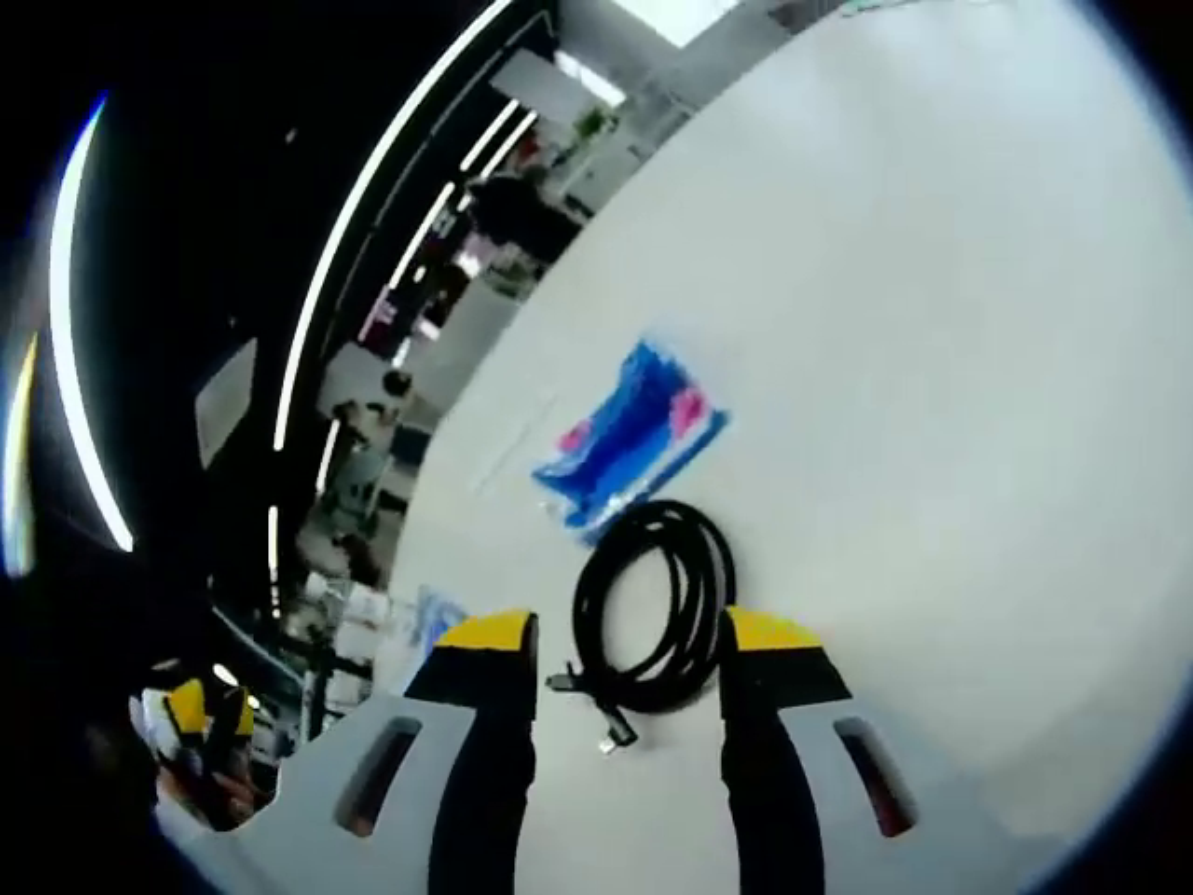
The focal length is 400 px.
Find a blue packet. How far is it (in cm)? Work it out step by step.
Pixel: (623, 452)
Edges: (561, 504), (691, 375)
Span in pixels = sqrt((691 - 561)^2 + (504 - 375)^2) = 183 px
Real span ≈ 12.4 cm
Distance = focal length * real span / span in pixels = 400 * 12.4 / 183 = 27.1 cm
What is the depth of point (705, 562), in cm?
16.2
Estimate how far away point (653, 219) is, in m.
0.48
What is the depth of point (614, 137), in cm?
235.6
